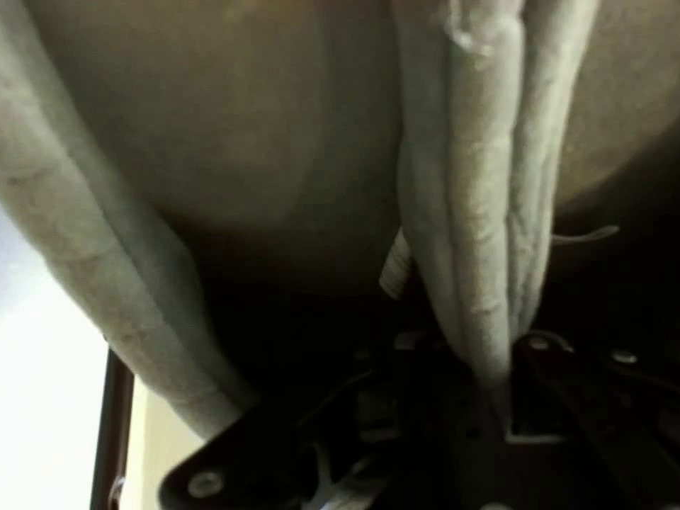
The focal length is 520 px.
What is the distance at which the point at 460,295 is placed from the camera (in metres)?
0.109

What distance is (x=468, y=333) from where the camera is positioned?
113 millimetres

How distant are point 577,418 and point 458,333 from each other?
0.032 m

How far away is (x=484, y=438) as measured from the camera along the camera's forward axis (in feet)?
0.282

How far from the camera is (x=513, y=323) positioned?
4.66 inches

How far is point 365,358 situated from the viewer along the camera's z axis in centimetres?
11.9

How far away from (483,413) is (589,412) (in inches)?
0.76

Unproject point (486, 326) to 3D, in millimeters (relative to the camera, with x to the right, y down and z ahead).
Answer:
(32, 15, 111)

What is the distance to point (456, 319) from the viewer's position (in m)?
0.113

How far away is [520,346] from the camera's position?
12.3cm

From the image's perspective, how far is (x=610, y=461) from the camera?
0.078 metres

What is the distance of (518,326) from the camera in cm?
12.0

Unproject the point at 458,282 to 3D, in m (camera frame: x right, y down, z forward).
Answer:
(0.025, 0.006, 0.108)

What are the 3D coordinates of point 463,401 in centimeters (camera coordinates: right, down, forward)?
(2.3, 2.8, 9.6)
